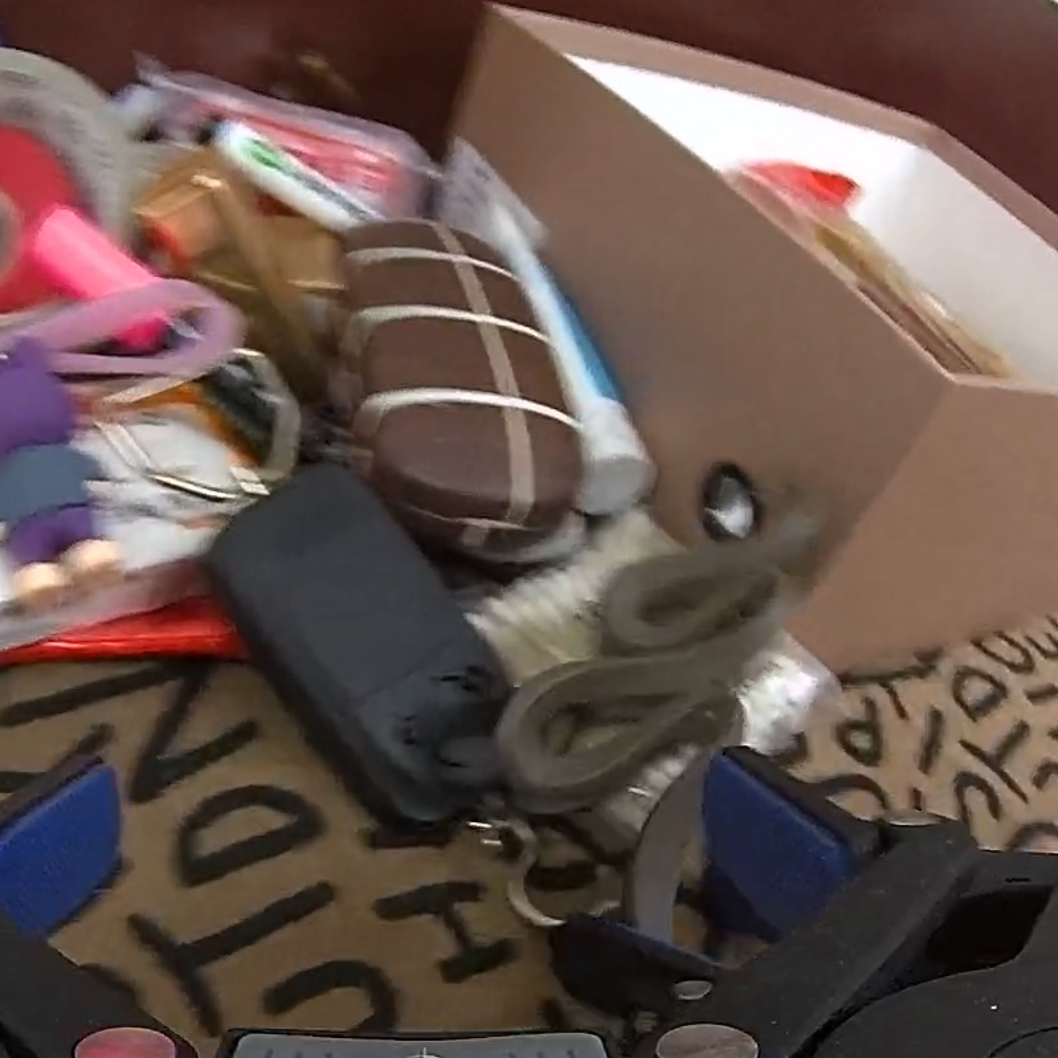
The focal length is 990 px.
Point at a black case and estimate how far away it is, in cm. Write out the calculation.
Position in the image: (351, 623)
Opposite edges: (265, 501), (480, 801)
Apparent span = √((480 − 265)² + (801 − 501)²) = 369 px
True span ≈ 8.3 cm
Distance from the camera = focal length × true span / apparent span = 990 × 8.3 / 369 = 22.3 cm
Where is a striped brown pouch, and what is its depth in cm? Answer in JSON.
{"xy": [457, 384], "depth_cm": 25.6}
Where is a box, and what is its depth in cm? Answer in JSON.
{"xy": [907, 371], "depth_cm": 20.8}
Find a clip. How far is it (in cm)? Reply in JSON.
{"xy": [656, 675], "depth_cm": 20.0}
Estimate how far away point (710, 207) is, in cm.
26.3
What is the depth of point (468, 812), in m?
0.22
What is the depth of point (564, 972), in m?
0.19
